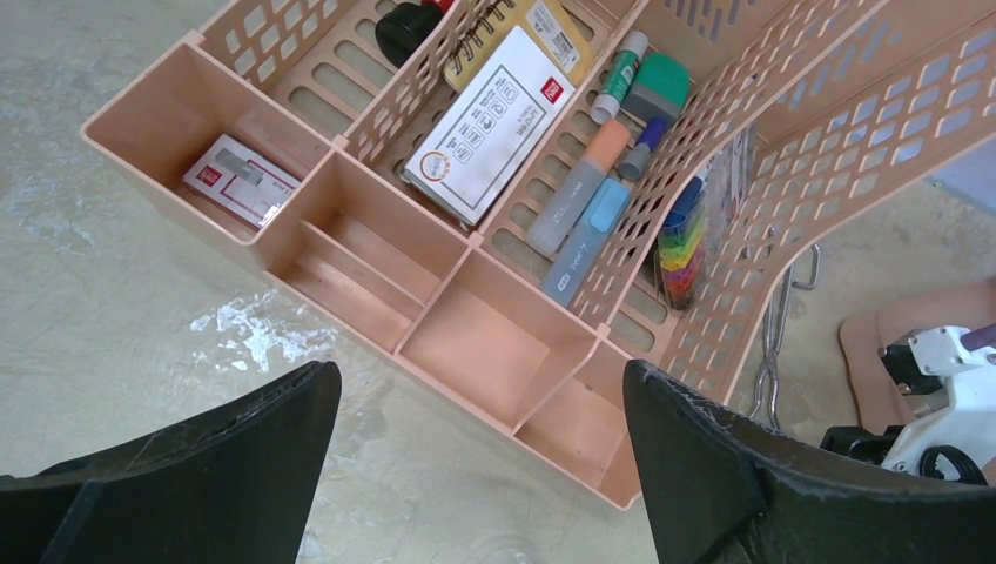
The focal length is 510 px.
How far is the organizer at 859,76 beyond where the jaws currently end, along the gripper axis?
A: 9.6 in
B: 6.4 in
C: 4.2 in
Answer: A
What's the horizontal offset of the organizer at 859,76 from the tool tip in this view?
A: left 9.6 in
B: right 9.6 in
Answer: B
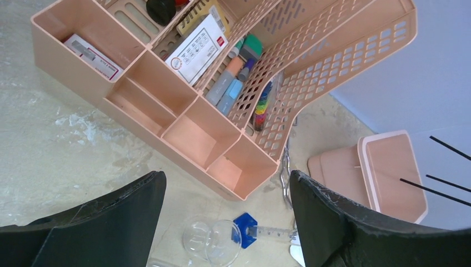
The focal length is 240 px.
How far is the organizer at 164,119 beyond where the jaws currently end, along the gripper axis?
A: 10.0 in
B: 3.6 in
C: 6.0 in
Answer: C
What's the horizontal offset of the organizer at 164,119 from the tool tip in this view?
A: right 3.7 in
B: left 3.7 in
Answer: B
